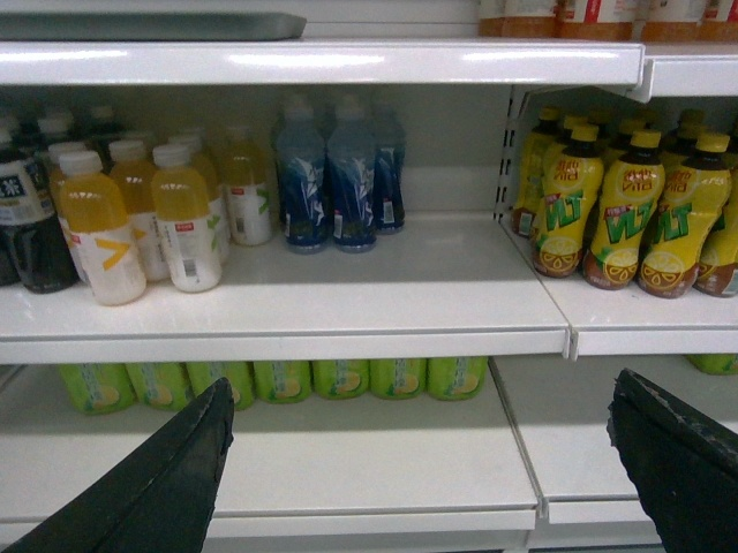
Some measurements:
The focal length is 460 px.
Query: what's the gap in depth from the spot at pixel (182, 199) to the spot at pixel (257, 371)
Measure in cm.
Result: 19.9 cm
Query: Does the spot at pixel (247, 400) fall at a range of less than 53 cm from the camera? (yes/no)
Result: No
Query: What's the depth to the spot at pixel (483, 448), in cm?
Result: 73.1 cm
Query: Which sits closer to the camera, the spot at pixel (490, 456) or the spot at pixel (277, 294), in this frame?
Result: The spot at pixel (277, 294)
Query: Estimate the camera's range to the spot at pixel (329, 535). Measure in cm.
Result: 64.5 cm
